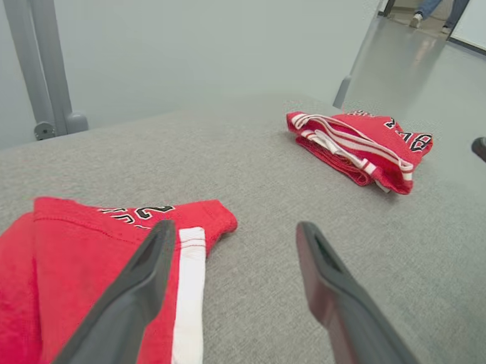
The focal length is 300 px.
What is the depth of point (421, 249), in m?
0.31
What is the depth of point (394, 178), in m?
0.35
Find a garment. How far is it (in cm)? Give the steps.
Location: (360, 141)
Edges: (288, 113), (414, 168)
Apparent size = √((414 − 288)² + (168 − 113)²) = 137 px
Actual size ≈ 17.0 cm
Depth = focal length × actual size ÷ apparent size = 300 × 17.0 ÷ 137 = 37.2 cm
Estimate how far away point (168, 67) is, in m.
0.69
